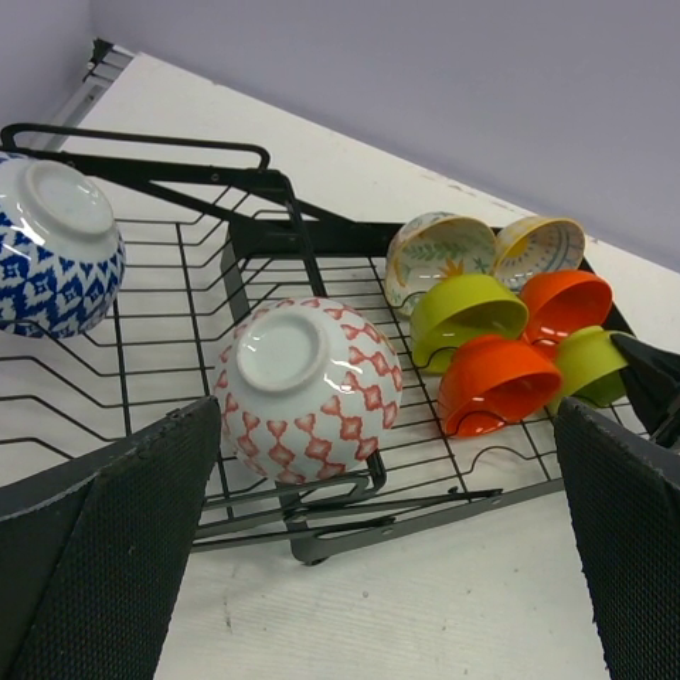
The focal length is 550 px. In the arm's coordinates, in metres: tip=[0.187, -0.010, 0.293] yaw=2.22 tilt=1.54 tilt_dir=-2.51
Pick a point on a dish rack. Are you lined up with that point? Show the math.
Dish rack: at (38, 403)
Going straight down, the gripper lands at: (224, 647)
Gap right in the picture ≈ -0.157 m
Gap up in the picture ≈ 0.139 m
Picture right, in the arm's axes = (cos(yaw), sin(yaw)) = (cos(2.22), sin(2.22)) = (-0.605, 0.797)
Picture up, in the arm's axes = (-sin(yaw), cos(yaw)) = (-0.797, -0.605)
Move = gap right × picture right + gap up × picture up = -0.157 × (-0.605, 0.797) + 0.139 × (-0.797, -0.605) = (-0.016, -0.209) m
Goal = tip + move = (0.187, -0.010) + (-0.016, -0.209) = (0.171, -0.219) m
Length of the move = √((-0.016)² + (-0.209)²) = 0.210 m
Lined up (within 0.02 m)? 0.210 ≥ 0.02, so no
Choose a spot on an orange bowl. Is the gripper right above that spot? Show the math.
Orange bowl: at (497, 381)
Going straight down, the gripper lands at: (224, 647)
Gap right in the picture ≈ 0.153 m
Gap up in the picture ≈ 0.174 m
Picture right, in the arm's axes = (cos(yaw), sin(yaw)) = (cos(2.22), sin(2.22)) = (-0.605, 0.797)
Picture up, in the arm's axes = (-sin(yaw), cos(yaw)) = (-0.797, -0.605)
Move = gap right × picture right + gap up × picture up = 0.153 × (-0.605, 0.797) + 0.174 × (-0.797, -0.605) = (-0.231, 0.017) m
Goal = tip + move = (0.187, -0.010) + (-0.231, 0.017) = (-0.044, 0.007) m
Length of the move = √((-0.231)² + 0.017²) = 0.232 m
Lined up (within 0.02 m)? 0.232 ≥ 0.02, so no
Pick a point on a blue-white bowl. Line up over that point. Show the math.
Blue-white bowl: at (36, 241)
Going straight down, the gripper lands at: (224, 647)
Gap right in the picture ≈ -0.147 m
Gap up in the picture ≈ 0.142 m
Picture right, in the arm's axes = (cos(yaw), sin(yaw)) = (cos(2.22), sin(2.22)) = (-0.605, 0.797)
Picture up, in the arm's axes = (-sin(yaw), cos(yaw)) = (-0.797, -0.605)
Move = gap right × picture right + gap up × picture up = -0.147 × (-0.605, 0.797) + 0.142 × (-0.797, -0.605) = (-0.024, -0.203) m
Goal = tip + move = (0.187, -0.010) + (-0.024, -0.203) = (0.163, -0.213) m
Length of the move = √((-0.024)² + (-0.203)²) = 0.204 m
Already lined up (within 0.02 m)? 0.204 ≥ 0.02, so no
